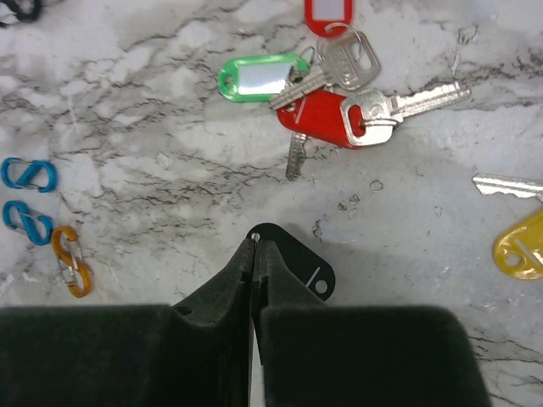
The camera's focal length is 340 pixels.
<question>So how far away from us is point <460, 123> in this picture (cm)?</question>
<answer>14.0</answer>
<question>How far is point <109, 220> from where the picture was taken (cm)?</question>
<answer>21.6</answer>
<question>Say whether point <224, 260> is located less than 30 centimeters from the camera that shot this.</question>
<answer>yes</answer>
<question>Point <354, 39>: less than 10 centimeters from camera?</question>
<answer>no</answer>
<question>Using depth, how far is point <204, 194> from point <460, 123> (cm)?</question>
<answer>13.1</answer>
